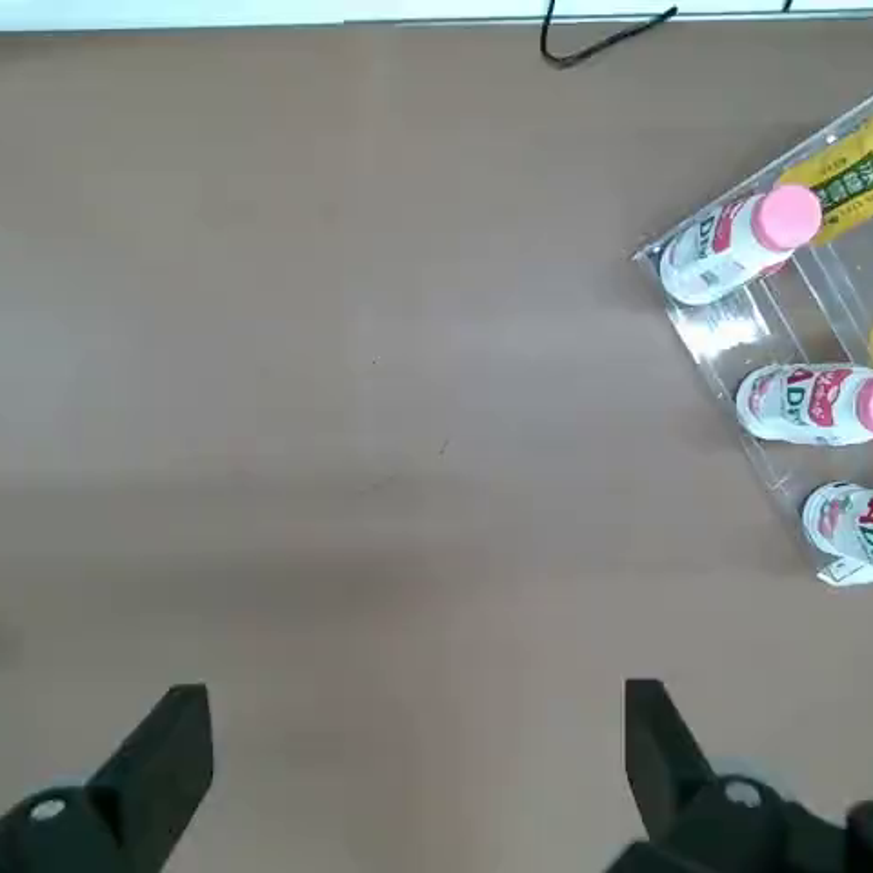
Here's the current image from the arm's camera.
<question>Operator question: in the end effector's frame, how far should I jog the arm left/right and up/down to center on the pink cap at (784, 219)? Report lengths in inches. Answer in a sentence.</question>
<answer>To line the gripper up with the pink cap at (784, 219) in its own frame, it should move 8.2 inches to the right and 6.2 inches up.</answer>
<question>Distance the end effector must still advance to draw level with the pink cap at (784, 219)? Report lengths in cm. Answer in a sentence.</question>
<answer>In the pointing direction, the distance still to close between the jaws and the pink cap at (784, 219) is 30.3 centimeters.</answer>
